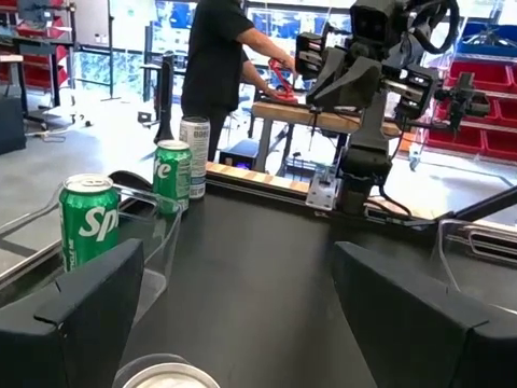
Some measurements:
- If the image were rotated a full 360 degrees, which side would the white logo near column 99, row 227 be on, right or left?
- Left
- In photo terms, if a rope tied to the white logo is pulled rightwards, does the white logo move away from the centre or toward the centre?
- Toward the centre
